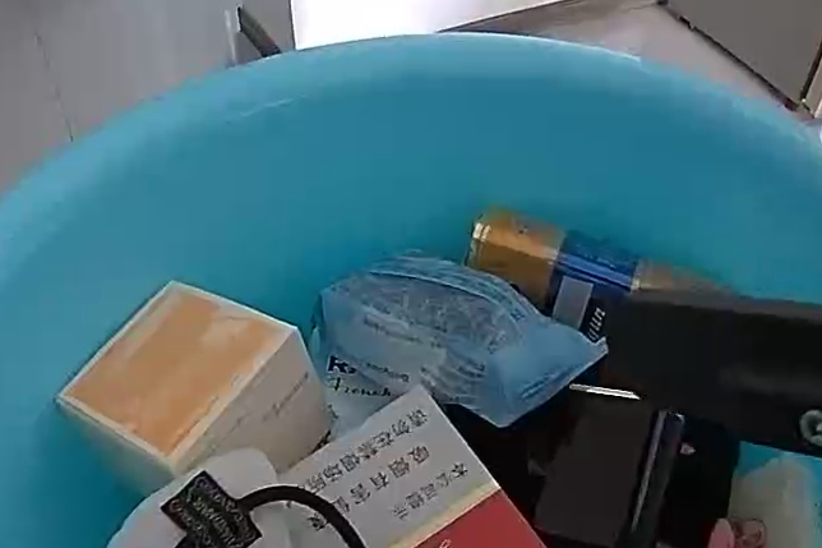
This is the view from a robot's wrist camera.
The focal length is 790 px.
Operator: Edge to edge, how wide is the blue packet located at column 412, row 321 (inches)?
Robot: 1.5 in
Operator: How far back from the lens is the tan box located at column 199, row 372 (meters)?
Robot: 0.201 m
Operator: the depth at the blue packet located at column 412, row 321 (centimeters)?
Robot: 21.6 cm
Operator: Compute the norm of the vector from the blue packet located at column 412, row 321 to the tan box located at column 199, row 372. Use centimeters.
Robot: 6.0 cm
